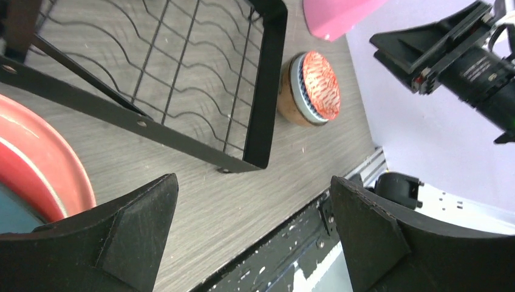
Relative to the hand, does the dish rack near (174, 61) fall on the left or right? Going by the photo, left.
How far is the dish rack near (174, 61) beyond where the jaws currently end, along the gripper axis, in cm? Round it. That'd be 20 centimeters.
